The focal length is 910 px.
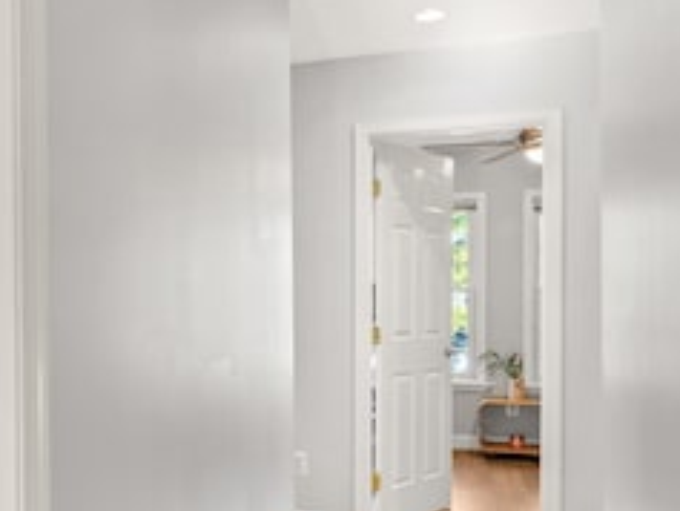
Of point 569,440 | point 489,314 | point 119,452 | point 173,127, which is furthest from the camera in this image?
point 489,314

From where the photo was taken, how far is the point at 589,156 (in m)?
4.75

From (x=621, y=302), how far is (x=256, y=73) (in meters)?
1.34

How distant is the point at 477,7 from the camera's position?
433cm

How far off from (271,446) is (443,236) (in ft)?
10.3

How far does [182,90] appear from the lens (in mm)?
2105

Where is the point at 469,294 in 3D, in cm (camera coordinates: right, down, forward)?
(102, 34, 805)

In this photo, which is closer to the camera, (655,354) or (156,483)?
(156,483)

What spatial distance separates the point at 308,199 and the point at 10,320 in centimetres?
368

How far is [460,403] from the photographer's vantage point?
7843 millimetres

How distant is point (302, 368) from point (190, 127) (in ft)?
9.40

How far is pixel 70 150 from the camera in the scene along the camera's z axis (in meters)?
1.48

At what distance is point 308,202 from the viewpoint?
493cm

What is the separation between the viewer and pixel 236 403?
2493 millimetres

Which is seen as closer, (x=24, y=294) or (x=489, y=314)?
(x=24, y=294)

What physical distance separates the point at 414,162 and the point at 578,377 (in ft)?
5.09

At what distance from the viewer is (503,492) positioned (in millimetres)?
6175

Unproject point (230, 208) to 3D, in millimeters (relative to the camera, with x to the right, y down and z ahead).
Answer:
(-303, -129, 2490)

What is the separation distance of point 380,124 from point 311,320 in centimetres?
107

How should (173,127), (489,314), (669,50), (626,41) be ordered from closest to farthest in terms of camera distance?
(173,127)
(669,50)
(626,41)
(489,314)

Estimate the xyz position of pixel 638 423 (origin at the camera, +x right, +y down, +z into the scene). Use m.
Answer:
(0.81, 0.48, 2.79)

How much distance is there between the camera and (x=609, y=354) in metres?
3.32

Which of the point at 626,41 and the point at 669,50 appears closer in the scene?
the point at 669,50
